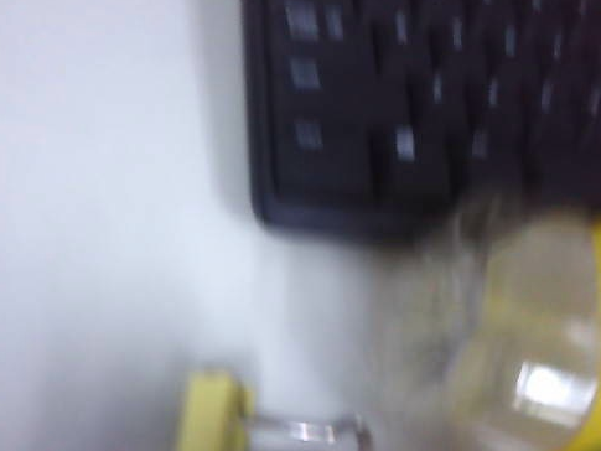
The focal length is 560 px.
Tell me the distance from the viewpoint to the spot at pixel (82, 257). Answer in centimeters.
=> 14.2cm
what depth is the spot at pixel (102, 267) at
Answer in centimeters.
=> 14.2cm
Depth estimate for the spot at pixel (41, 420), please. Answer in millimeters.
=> 123mm
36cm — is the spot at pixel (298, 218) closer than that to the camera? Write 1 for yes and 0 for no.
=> 1
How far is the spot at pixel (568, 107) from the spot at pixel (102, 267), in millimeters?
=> 145mm
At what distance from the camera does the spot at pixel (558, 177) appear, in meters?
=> 0.169m
